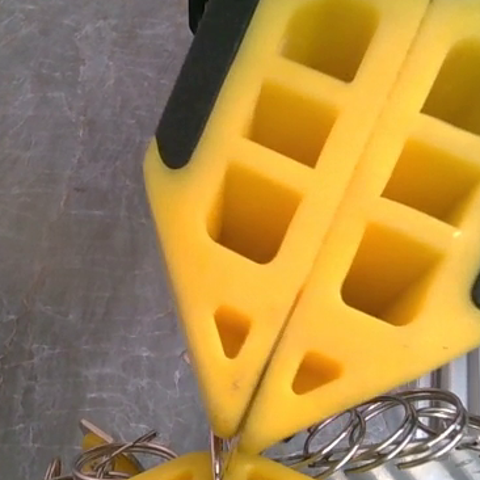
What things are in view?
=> Yellow gripper fingers with dark pads, loops of shiny metal wire, and a grey surface with pale streaks.
If the hand keeps moving straight where it points, how far until the fingertips are level with the point @ x=93, y=443 in mm?
=> 115 millimeters
What lateral offset do the fingertips have to make up to be aligned with the point @ x=93, y=443 in mm?
=> 59 millimeters left
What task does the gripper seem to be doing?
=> Picking up a thin metal item
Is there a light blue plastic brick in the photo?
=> No, there isn't one.
